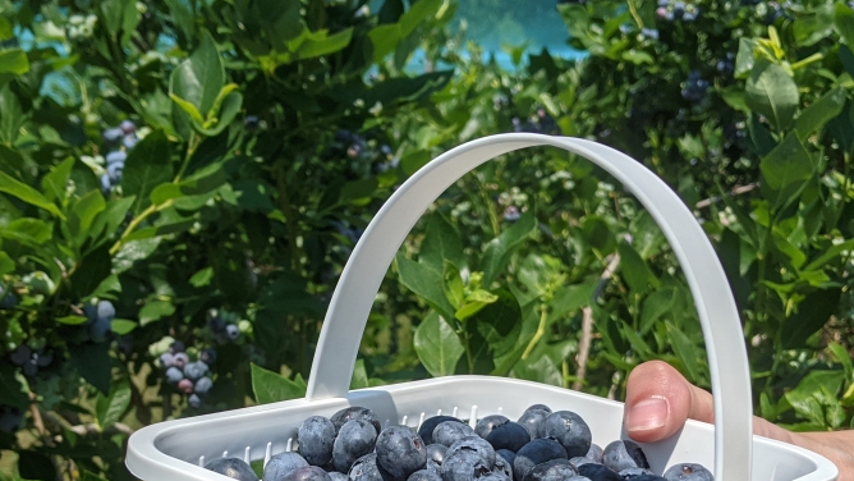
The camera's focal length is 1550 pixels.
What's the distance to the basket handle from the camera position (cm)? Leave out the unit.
42.7

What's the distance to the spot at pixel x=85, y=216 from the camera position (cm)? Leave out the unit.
62.8

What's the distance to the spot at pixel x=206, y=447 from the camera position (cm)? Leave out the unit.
49.3

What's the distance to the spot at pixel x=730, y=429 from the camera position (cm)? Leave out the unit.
42.7

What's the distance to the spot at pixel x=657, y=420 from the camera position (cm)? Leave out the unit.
53.5

